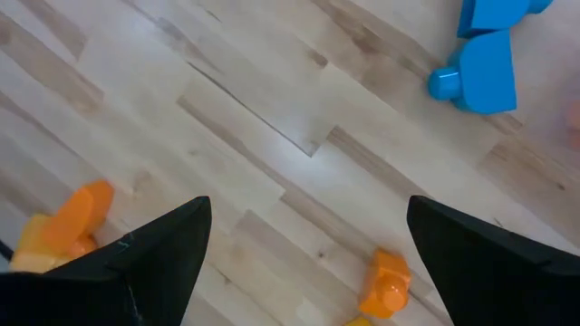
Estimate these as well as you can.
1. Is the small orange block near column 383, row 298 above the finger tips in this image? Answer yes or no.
No.
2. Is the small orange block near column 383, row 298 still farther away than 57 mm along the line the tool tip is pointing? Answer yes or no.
Yes
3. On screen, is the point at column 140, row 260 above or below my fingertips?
The point at column 140, row 260 appears below the fingertips in the image.
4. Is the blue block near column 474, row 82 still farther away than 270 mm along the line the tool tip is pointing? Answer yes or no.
No
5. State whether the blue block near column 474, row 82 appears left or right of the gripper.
The blue block near column 474, row 82? right.
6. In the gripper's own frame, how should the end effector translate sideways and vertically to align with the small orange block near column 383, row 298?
The sideways and vertical offset from the gripper's axis to the small orange block near column 383, row 298 is 0.073 m right and 0.149 m down.
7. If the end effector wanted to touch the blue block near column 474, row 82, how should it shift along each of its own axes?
Using the gripper's own axes, the move from the fingertips to the blue block near column 474, row 82 is 0.140 m right, 0.031 m up and 0.149 m forward.
